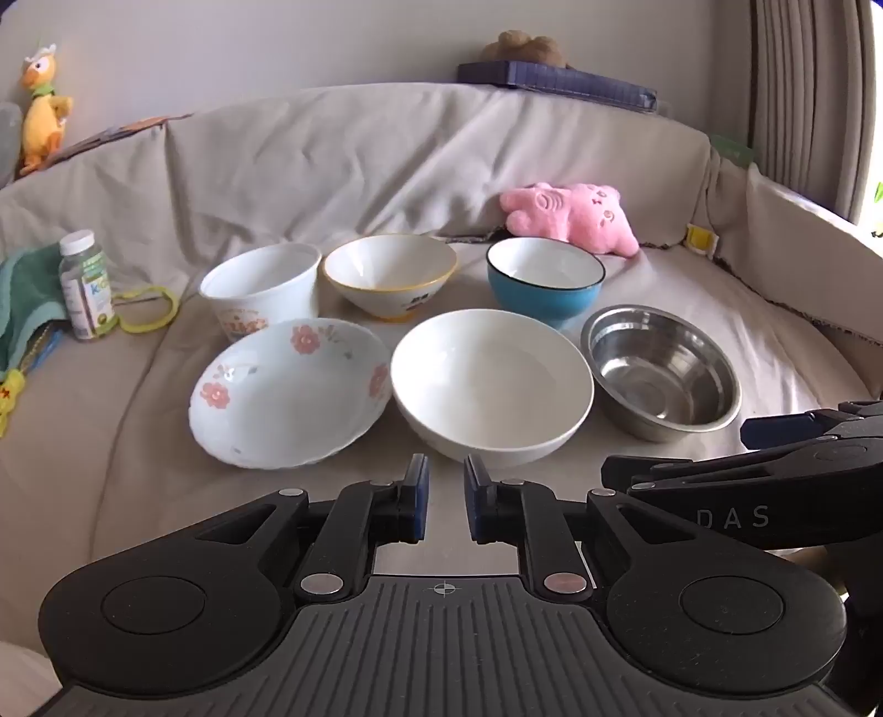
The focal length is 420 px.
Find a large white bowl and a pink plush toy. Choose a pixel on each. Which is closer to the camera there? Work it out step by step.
Large white bowl: pixel (498, 386), depth ≈ 37.9 cm
Pink plush toy: pixel (584, 215), depth ≈ 63.1 cm
Comparison: 37.9 < 63.1
Closer: large white bowl
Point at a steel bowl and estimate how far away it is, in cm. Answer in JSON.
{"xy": [666, 381], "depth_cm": 39.7}
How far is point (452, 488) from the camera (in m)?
0.31
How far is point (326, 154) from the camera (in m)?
0.57
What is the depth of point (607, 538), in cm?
7.8
